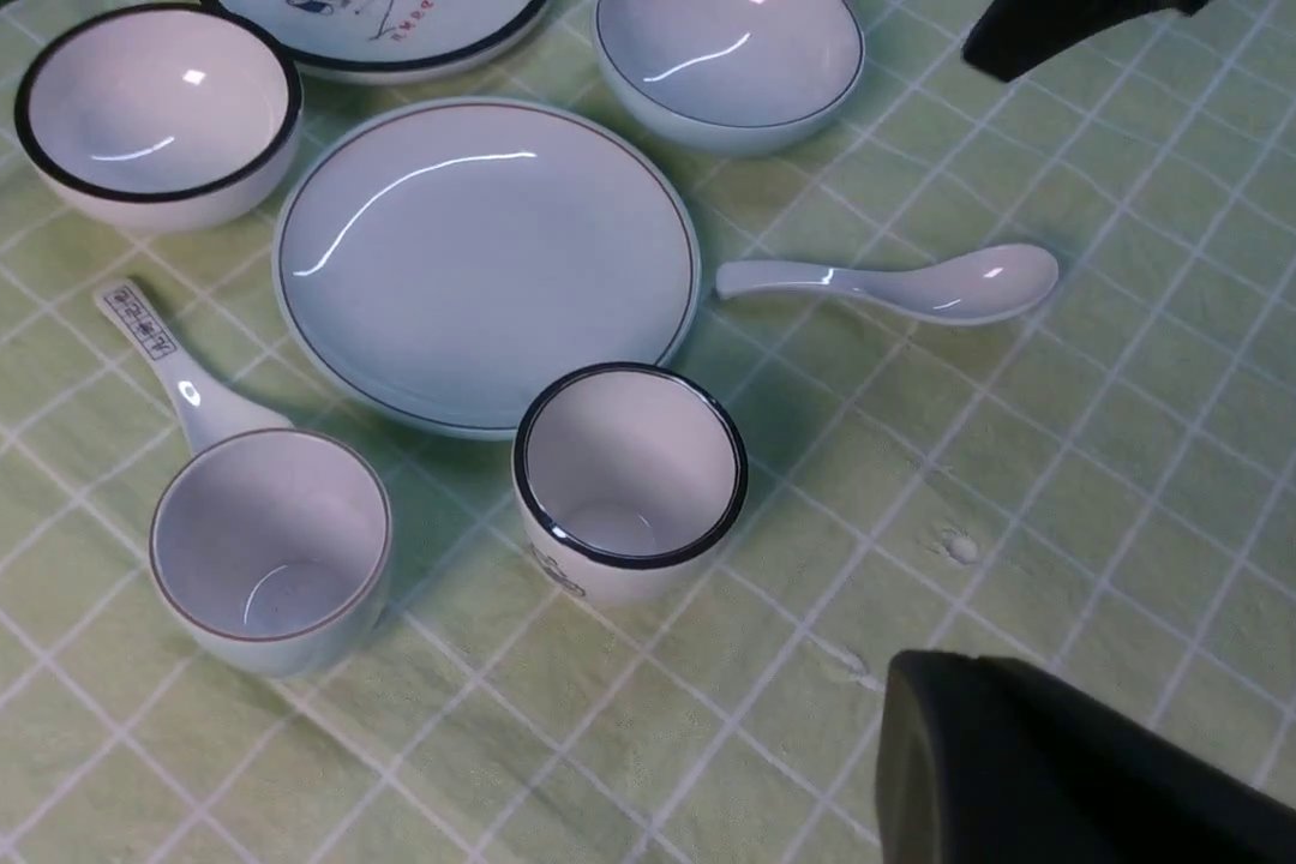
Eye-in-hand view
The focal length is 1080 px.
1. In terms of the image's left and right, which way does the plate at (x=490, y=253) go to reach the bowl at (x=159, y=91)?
left
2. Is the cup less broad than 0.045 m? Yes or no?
No
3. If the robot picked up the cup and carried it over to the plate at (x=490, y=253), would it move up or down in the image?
up
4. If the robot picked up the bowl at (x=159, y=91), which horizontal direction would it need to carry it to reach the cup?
right
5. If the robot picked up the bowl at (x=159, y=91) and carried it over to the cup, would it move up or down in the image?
down
